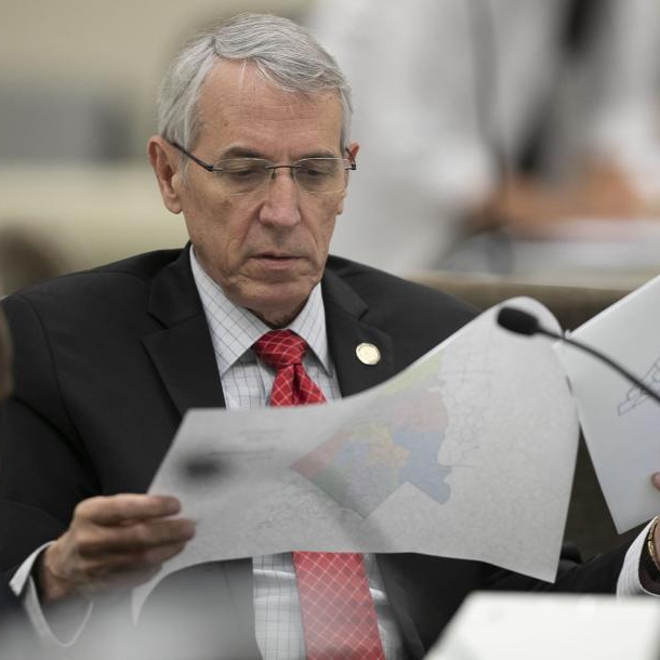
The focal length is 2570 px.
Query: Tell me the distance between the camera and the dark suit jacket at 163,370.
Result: 1.94 m.
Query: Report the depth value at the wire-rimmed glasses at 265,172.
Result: The wire-rimmed glasses at 265,172 sit about 1.97 m away.
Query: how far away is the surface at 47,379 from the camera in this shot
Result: Roughly 1.91 m from the viewpoint.
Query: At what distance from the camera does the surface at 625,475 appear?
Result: Around 1.82 m.
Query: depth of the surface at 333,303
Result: Looks like 2.07 m.
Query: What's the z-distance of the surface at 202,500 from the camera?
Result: Close to 1.68 m.
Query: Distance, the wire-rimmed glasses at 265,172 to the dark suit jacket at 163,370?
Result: That's roughly 0.17 m.
